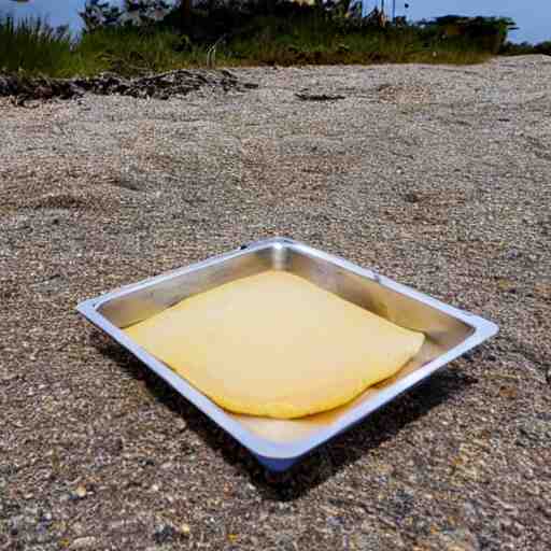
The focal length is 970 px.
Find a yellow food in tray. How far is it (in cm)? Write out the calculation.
Position in the image: (276, 345)
Edge pixels: (125, 330), (413, 354)
Span in the image = √((413 - 125)² + (354 - 330)²) = 289 px
Real span ≈ 22.8 cm
Depth = focal length · real span / span in the image = 970 · 22.8 / 289 = 76.5 cm
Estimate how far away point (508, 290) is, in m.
0.922
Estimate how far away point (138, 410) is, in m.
0.724
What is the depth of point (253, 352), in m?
0.756
